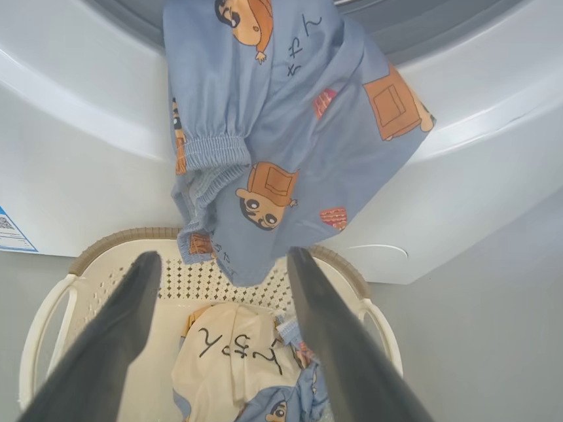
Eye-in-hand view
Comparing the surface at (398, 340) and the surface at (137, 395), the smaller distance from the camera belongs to the surface at (137, 395).
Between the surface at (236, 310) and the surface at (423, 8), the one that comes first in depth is the surface at (423, 8).
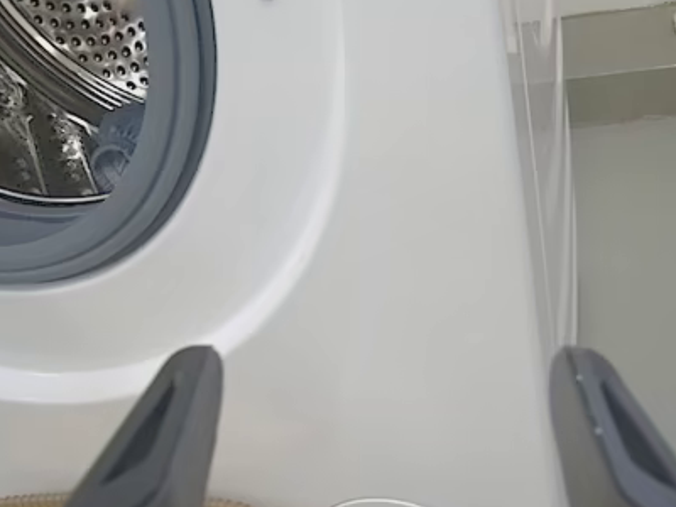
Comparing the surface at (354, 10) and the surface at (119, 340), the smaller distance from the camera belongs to the surface at (354, 10).
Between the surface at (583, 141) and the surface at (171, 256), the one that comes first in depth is the surface at (171, 256).
